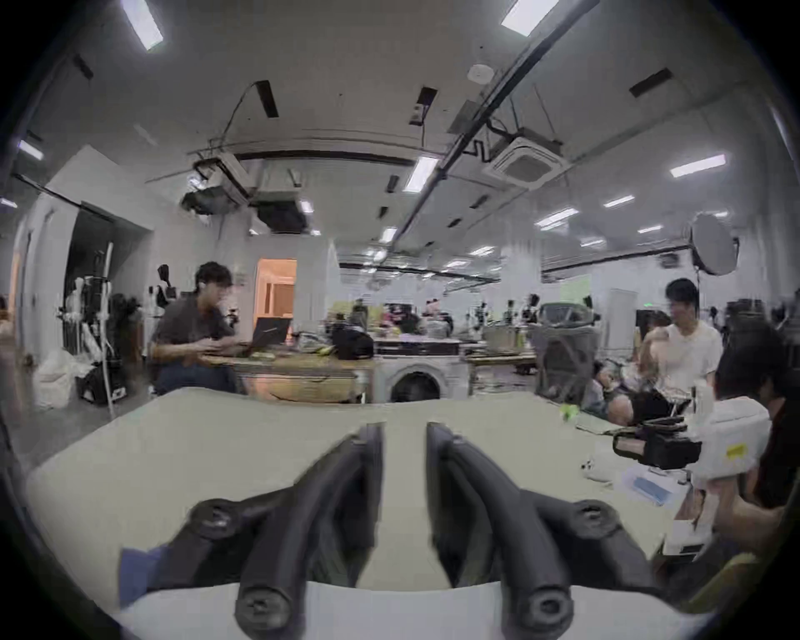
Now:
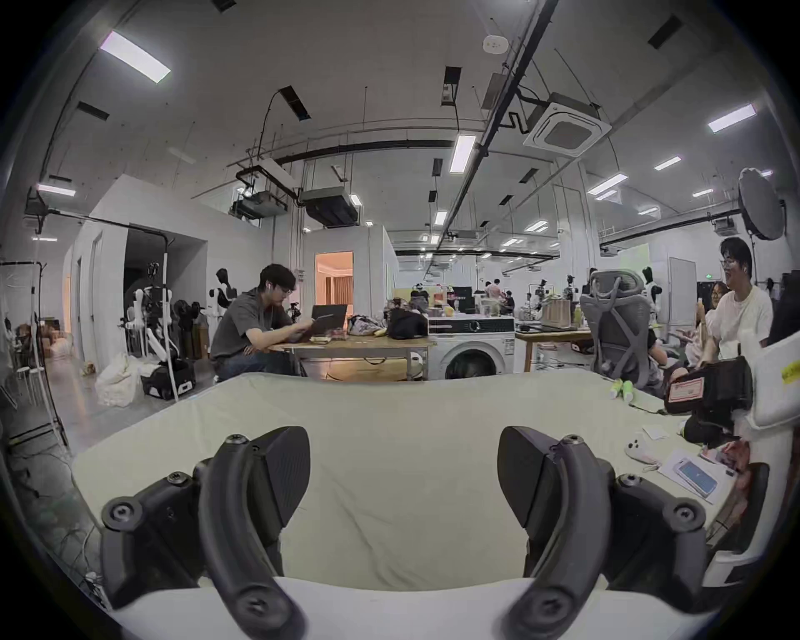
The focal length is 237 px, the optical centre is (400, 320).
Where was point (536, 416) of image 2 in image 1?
[487, 441]
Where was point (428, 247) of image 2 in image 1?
[372, 262]
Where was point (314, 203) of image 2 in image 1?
[265, 205]
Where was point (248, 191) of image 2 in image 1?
[202, 184]
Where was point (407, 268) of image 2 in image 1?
[348, 281]
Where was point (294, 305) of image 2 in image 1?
[233, 311]
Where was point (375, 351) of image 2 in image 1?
[320, 370]
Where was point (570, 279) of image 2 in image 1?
[510, 303]
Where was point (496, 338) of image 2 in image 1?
[441, 361]
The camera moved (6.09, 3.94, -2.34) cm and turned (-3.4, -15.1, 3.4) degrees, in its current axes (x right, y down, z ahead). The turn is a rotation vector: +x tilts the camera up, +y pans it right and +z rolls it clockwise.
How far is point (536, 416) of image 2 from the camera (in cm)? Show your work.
Match in image 1: (487, 441)
Lens distortion: too large to triangulate
Estimated depth ≈ 69.0 cm
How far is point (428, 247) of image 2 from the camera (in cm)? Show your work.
Match in image 1: (372, 262)
Lens distortion: small
With the camera's turn undone = (372, 262) rotated by (3.4, 15.1, -3.4) degrees = (431, 247)
Parallax in x = 431 - 428 = 3 px, too small to triangulate
Estimated depth ≈ 837.9 cm
